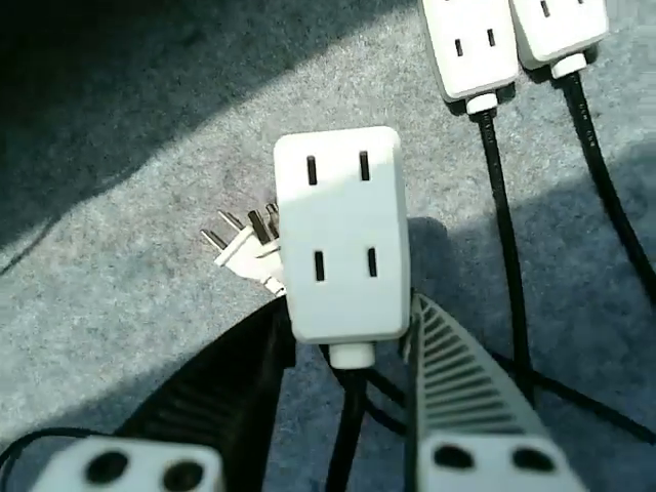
Input: Please tell me the depth of the outlet block seen at <340, 236> as seen from the camera. I need it in centimeters.
Output: 11.4
Input: Is the separation between the spot at <238, 359> and the camera under 6 cm? Reply YES or NO.
Output: NO
Input: I need the actual distance from the spot at <122, 454> to the spot at <238, 359>, not the on-screen one. I need it in centimeters.
Output: 3.3
